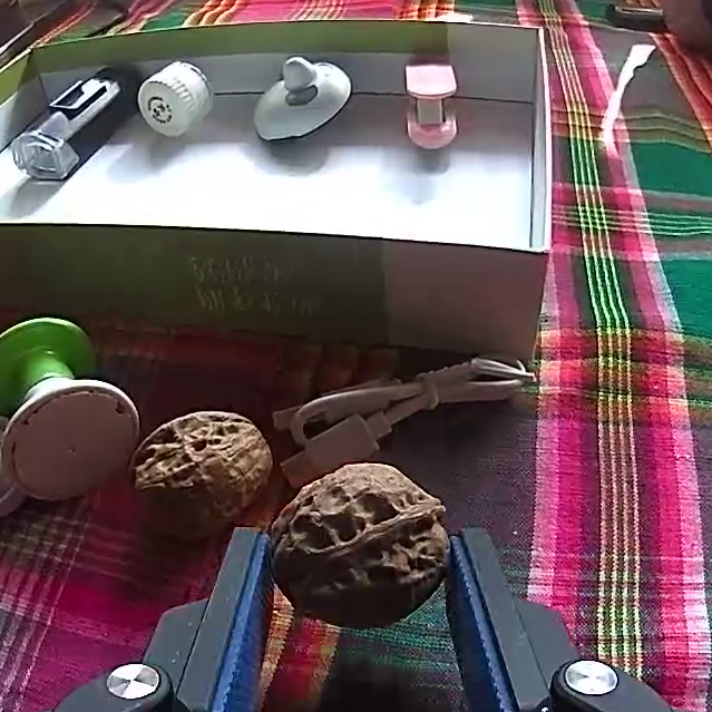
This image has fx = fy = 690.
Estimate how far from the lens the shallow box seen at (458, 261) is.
15.2 centimeters.
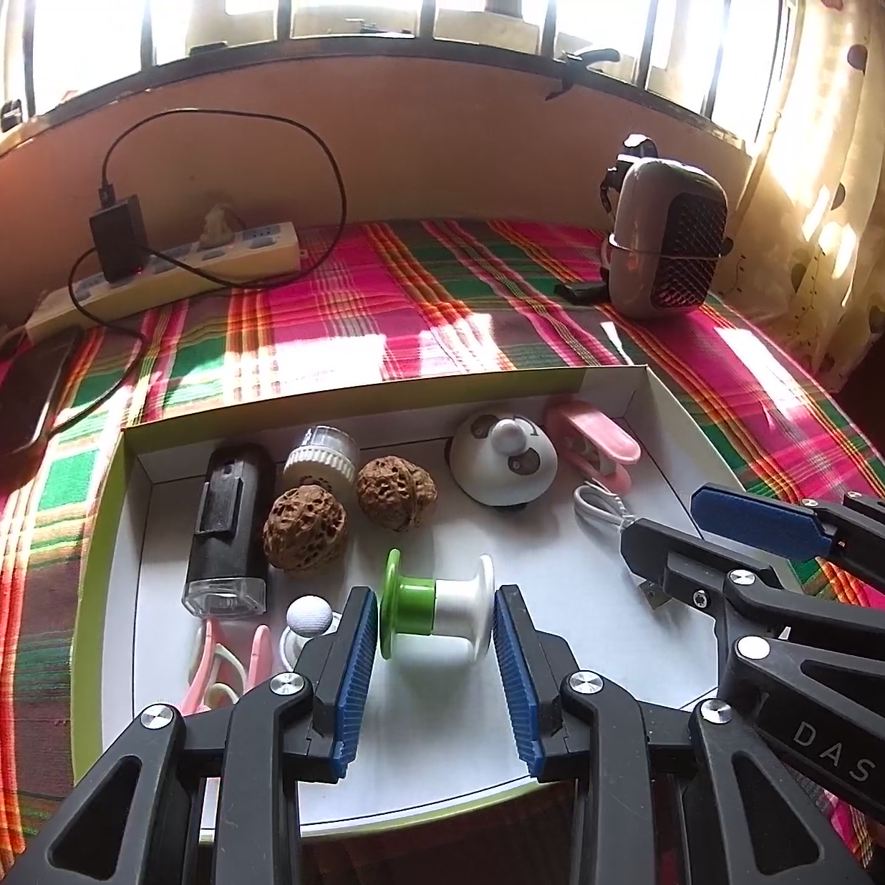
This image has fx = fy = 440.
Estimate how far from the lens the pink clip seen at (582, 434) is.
18.0 centimeters.
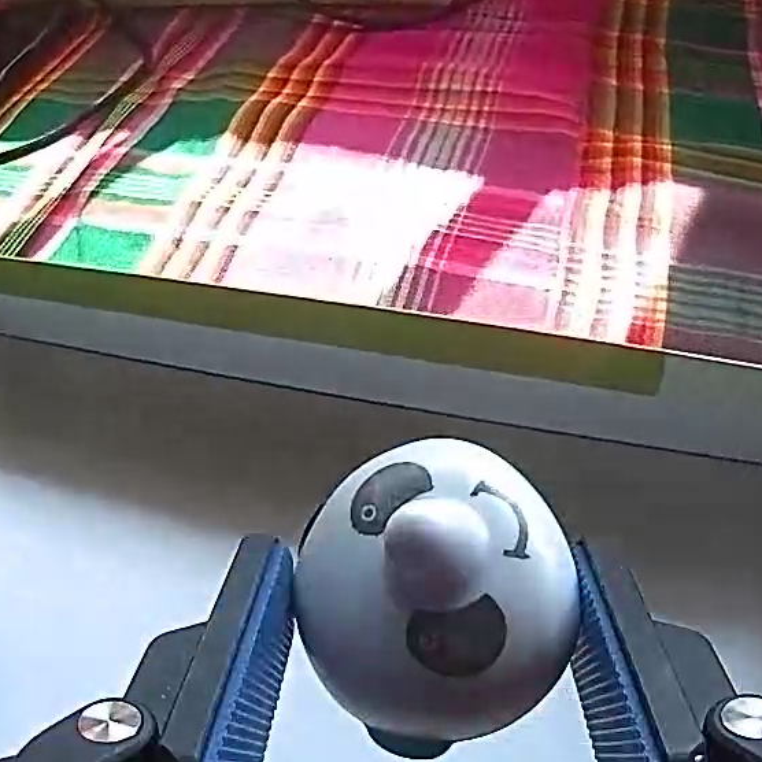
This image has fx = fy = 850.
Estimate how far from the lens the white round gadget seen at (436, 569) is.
10.4 centimeters.
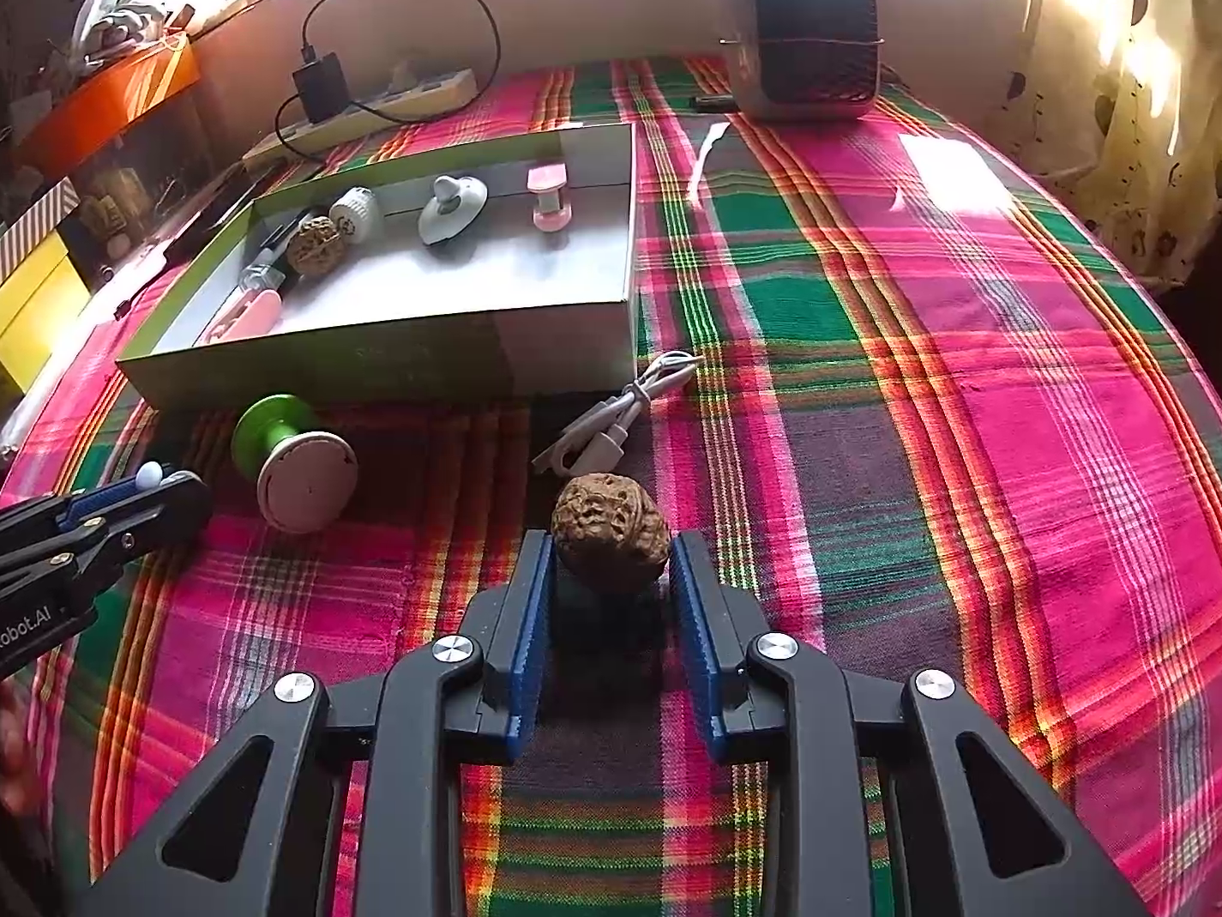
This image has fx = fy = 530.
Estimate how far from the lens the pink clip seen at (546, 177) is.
22.1 centimeters.
